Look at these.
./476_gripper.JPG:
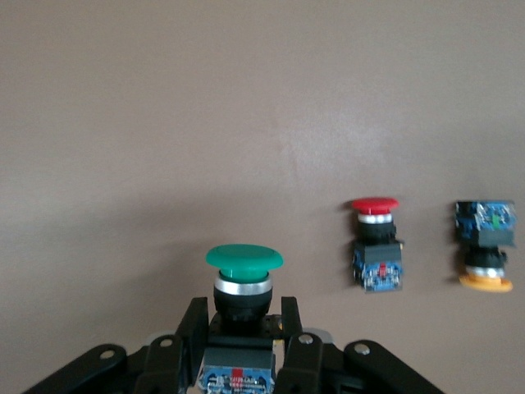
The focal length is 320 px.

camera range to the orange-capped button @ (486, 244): 26.8 centimeters
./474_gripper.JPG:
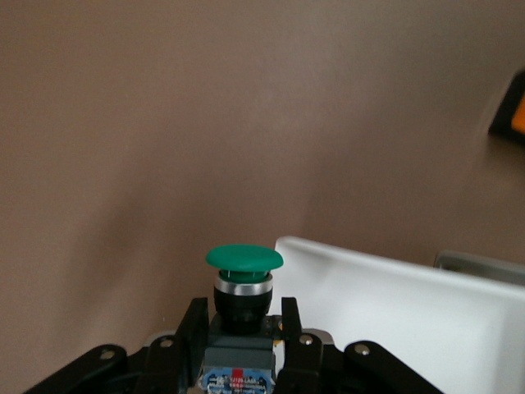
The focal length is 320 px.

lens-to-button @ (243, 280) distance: 14.7 centimeters
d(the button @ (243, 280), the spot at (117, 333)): 26.4 centimeters
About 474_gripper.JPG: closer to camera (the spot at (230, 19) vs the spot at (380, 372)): the spot at (380, 372)
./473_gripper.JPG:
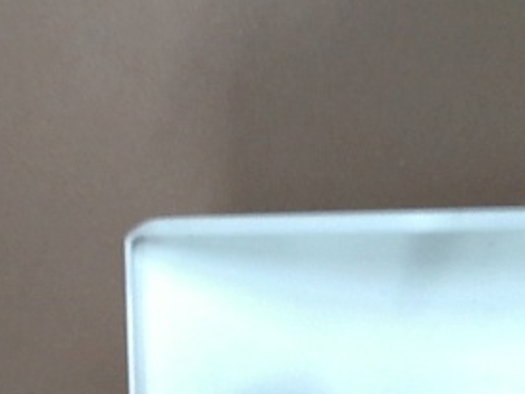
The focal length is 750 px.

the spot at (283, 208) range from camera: 32.1 centimeters
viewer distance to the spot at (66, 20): 31.1 centimeters
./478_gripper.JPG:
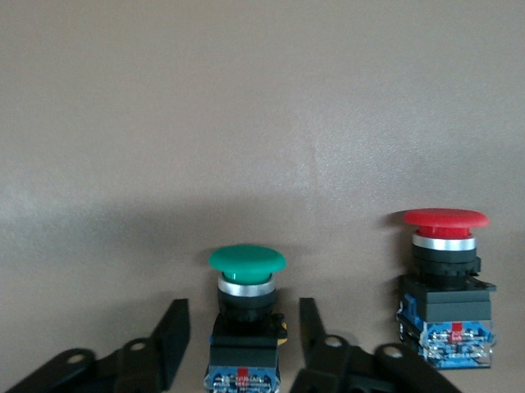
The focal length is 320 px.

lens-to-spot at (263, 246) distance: 17.8 centimeters
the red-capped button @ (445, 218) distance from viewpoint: 15.5 centimeters
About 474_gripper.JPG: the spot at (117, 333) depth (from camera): 33.8 centimeters
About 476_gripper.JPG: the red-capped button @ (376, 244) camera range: 26.7 centimeters
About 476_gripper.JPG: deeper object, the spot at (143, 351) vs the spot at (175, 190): the spot at (175, 190)
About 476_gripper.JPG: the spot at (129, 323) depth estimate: 28.1 centimeters
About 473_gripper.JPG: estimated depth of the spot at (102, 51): 31.3 centimeters
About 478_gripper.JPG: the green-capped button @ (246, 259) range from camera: 15.6 centimeters
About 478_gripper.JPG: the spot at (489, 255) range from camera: 18.0 centimeters
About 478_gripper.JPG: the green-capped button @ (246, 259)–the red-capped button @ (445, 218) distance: 10.0 centimeters
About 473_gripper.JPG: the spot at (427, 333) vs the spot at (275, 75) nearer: the spot at (427, 333)
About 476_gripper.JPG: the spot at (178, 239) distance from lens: 28.0 centimeters
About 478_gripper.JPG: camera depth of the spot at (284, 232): 17.8 centimeters
